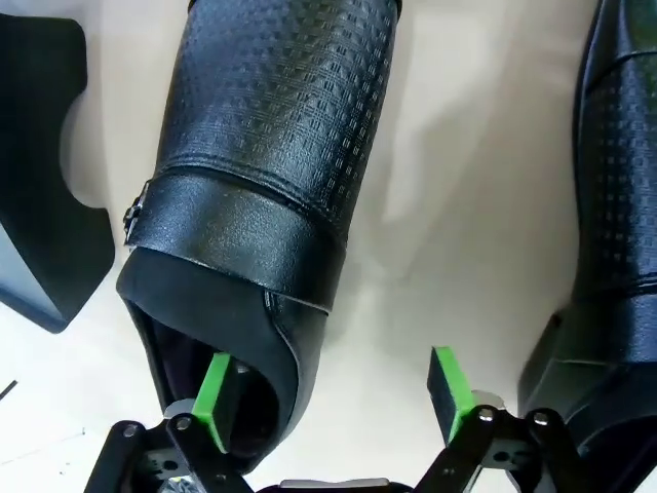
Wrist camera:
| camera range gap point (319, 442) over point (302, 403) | 14.7cm |
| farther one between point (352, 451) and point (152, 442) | point (352, 451) |
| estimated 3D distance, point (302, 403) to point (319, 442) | 17.7cm |
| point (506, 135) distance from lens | 14.0cm |
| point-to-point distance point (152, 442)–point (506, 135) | 17.4cm |
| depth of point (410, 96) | 14.3cm |
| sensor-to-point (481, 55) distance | 12.7cm |
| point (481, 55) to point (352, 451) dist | 28.3cm |
